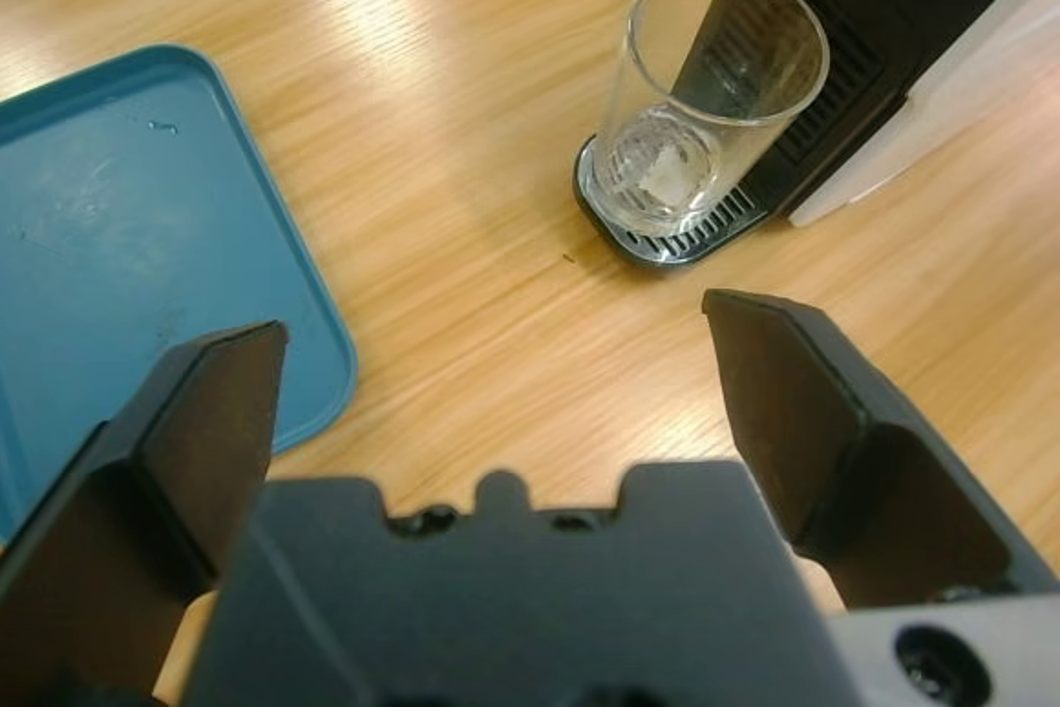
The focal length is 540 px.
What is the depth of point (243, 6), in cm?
32.2
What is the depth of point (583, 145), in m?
0.277
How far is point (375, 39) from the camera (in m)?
0.319
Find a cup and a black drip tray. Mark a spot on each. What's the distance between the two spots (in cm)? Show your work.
Cup: at (724, 52), depth ≈ 23.5 cm
Black drip tray: at (737, 212), depth ≈ 27.0 cm
Gap in the image plane ≈ 6.4 cm
Depth gap = 27.0 − 23.5 = 3.5 cm
Distance = √(gap in the image plane² + depth gap²) = √(6.4² + 3.5²) = 7.3 cm
